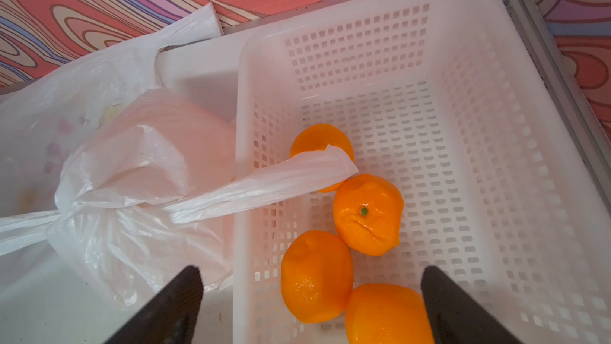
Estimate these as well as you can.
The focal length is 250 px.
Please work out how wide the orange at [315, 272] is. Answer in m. 0.069 m.
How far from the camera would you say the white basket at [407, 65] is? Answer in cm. 33.3 cm.
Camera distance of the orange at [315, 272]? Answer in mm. 223 mm.
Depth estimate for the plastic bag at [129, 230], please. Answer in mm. 187 mm.
